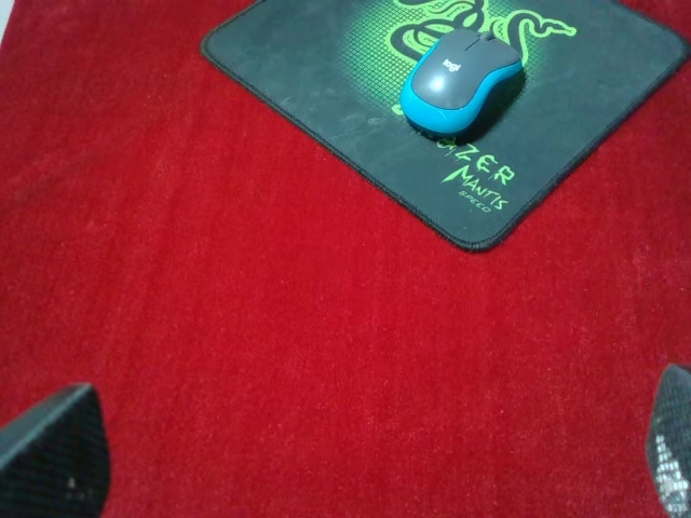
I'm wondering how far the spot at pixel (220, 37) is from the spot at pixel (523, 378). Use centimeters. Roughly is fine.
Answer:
Approximately 33 centimeters.
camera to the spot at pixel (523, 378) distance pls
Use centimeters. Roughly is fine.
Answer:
Approximately 36 centimeters.
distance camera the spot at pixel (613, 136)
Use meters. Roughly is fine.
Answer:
Approximately 0.44 meters.
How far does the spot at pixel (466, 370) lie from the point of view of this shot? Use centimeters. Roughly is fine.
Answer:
Approximately 36 centimeters.
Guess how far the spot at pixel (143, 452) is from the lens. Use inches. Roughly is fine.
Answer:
Approximately 14 inches.
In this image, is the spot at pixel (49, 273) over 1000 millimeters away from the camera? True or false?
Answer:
False.
